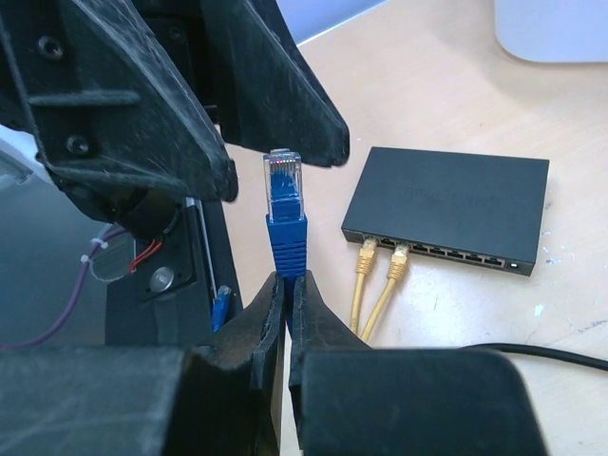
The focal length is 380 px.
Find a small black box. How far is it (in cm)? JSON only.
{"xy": [467, 208], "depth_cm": 31.3}
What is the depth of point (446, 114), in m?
0.40
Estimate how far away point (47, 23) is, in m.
0.10
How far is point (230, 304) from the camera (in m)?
0.37
